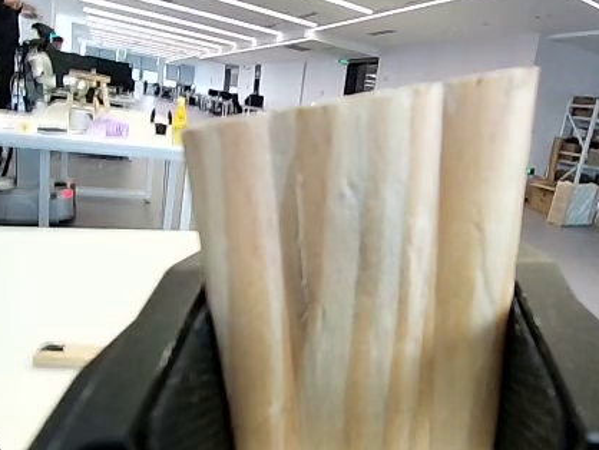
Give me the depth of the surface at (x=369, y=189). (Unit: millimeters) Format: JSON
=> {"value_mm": 61}
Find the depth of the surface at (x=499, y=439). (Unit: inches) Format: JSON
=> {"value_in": 2.7}
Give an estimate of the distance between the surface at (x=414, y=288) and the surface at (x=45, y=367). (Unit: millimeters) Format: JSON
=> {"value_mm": 470}
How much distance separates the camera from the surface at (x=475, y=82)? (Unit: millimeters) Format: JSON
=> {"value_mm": 58}
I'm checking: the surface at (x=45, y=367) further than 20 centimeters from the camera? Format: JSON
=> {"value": true}
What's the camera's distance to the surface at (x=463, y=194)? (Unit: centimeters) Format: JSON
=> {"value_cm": 6.0}
